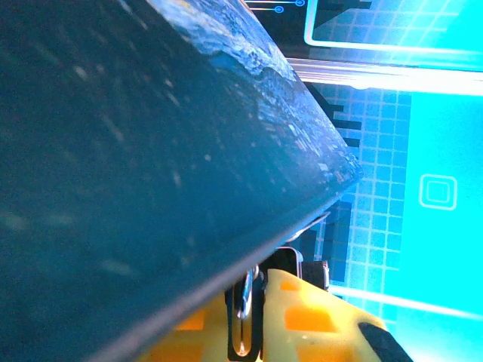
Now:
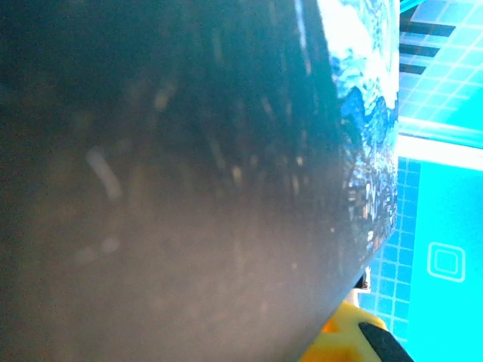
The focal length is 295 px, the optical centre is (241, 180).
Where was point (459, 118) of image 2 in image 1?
[450, 39]
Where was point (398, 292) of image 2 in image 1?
[390, 225]
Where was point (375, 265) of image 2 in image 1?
[366, 202]
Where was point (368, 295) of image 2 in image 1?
[362, 231]
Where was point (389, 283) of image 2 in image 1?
[381, 218]
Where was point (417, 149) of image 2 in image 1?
[407, 80]
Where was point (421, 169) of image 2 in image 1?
[412, 101]
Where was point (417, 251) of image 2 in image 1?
[409, 184]
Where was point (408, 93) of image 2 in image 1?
[392, 17]
